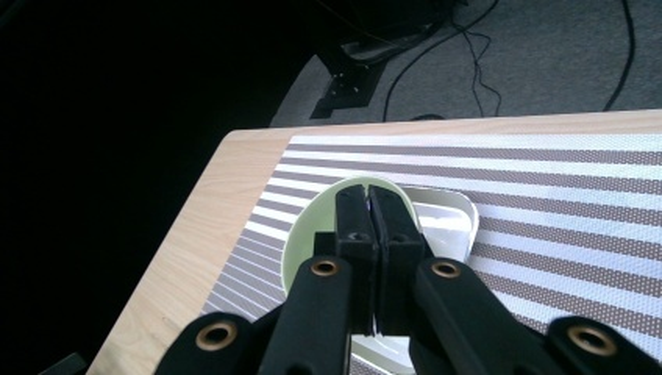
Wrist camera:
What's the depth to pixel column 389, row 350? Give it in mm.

261

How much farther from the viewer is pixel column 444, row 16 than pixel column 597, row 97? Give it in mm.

550

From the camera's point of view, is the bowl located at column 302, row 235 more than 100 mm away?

yes

